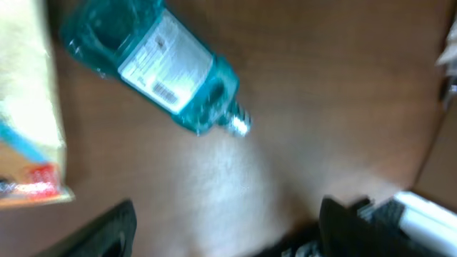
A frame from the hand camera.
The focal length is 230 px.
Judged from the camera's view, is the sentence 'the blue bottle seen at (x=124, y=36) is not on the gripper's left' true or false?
False.
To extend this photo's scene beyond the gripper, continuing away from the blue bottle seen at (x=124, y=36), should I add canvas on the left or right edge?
Right.
